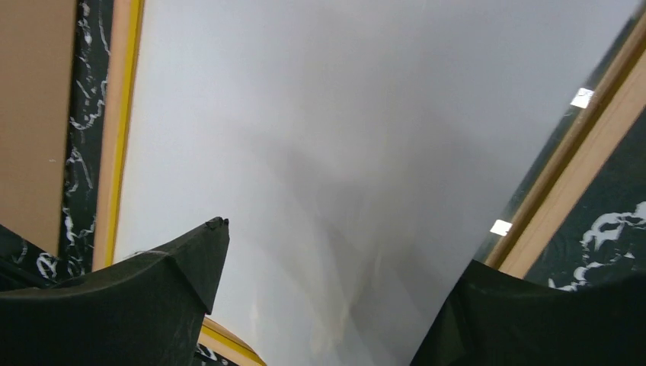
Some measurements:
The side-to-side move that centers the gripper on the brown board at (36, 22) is 0.236 meters to the left.
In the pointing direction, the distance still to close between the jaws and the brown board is 0.209 meters.
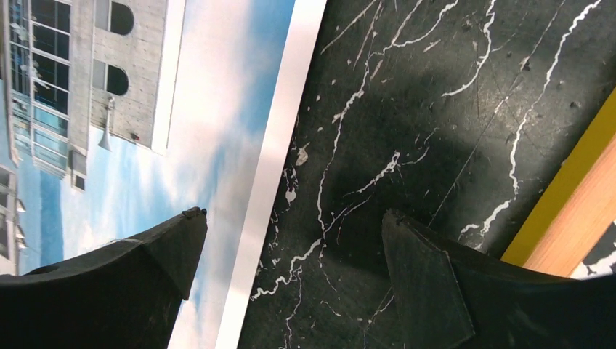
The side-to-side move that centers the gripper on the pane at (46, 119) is 0.176 meters to the left.
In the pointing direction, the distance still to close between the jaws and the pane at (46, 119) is 0.092 meters.
